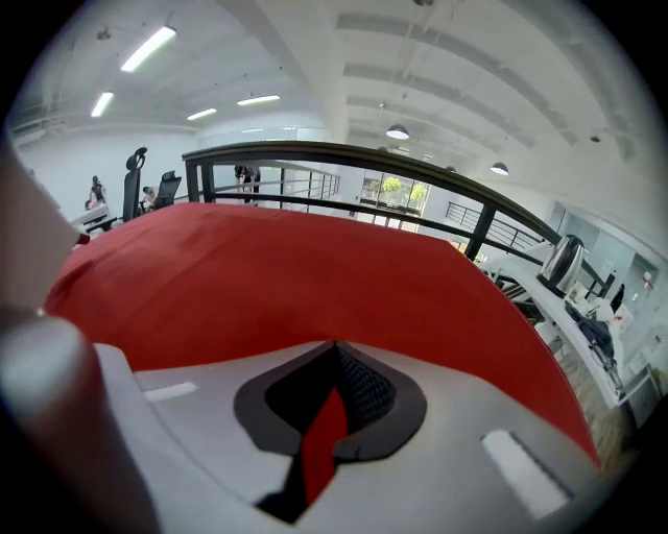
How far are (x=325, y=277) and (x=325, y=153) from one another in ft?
1.748

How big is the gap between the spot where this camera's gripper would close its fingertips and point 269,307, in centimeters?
9.2

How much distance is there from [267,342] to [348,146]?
2.134 ft

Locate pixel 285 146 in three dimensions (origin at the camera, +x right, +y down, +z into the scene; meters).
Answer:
(-0.200, -0.469, 0.520)

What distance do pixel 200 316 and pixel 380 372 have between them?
18.1 centimetres

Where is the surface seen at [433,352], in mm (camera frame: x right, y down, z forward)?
(103, 92, 138)

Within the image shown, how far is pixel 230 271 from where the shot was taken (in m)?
0.209

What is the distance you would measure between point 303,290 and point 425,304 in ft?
0.564

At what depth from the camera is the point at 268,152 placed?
1.770ft

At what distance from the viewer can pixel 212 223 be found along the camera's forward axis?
371 millimetres

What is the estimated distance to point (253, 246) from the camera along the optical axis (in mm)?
284

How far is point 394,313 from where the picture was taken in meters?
0.185

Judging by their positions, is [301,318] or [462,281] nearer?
[301,318]

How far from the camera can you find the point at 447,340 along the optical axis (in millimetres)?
151

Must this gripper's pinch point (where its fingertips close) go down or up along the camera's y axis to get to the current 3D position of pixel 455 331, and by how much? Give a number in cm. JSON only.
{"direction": "down", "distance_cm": 3.1}

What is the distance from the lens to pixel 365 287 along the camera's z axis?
8.86 inches

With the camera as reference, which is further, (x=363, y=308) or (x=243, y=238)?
(x=243, y=238)

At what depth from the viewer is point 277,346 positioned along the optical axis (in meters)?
0.136

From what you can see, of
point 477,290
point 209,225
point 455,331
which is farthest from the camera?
point 209,225

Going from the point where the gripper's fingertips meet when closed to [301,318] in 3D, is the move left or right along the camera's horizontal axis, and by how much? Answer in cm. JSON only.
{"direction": "left", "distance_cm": 3.0}

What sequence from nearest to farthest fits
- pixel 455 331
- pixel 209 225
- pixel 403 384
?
pixel 403 384, pixel 455 331, pixel 209 225

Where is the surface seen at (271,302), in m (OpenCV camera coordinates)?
(-0.075, 0.044, 0.174)

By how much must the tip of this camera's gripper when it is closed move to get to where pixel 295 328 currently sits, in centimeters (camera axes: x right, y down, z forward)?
(-3.4, 1.1, 4.3)

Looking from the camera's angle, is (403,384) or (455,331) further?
(455,331)

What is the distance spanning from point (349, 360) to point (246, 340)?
3.88 inches

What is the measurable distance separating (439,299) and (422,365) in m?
0.181

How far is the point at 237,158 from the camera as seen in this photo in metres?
0.558
